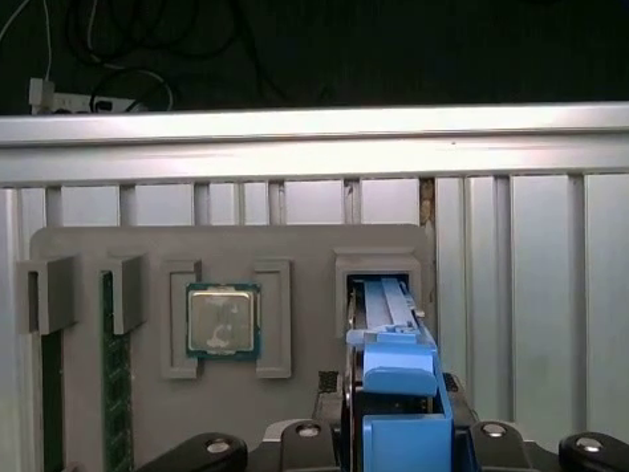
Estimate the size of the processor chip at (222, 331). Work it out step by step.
Physical size ~ 3.8 cm
Edge pixels: (222, 284), (222, 358)
Size in the image = 358 - 284 = 74 px
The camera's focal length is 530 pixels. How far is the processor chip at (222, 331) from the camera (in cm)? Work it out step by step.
Depth = focal length * physical size / size in the image = 530 * 3.8 / 74 = 27.2 cm
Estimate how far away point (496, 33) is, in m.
1.103
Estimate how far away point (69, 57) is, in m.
1.111
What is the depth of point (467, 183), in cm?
28.1
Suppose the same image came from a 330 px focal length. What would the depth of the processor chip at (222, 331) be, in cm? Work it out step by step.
Depth = focal length * physical size / size in the image = 330 * 3.8 / 74 = 16.9 cm
